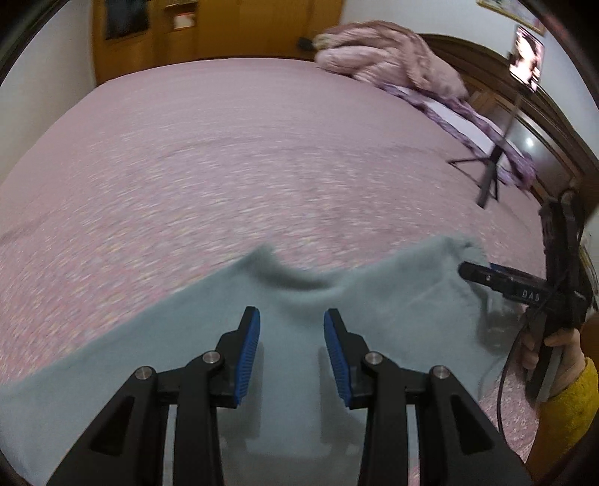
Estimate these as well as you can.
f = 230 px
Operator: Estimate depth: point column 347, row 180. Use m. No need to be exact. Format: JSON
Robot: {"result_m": 0.26}
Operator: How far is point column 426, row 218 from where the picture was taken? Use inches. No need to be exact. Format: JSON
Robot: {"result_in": 10}
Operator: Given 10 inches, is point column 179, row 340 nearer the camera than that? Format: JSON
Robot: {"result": true}
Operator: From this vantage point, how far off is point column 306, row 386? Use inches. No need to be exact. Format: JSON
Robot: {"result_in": 5}
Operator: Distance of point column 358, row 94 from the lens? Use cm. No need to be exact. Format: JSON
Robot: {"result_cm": 60}
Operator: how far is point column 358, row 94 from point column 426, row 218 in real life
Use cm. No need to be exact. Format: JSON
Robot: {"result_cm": 61}
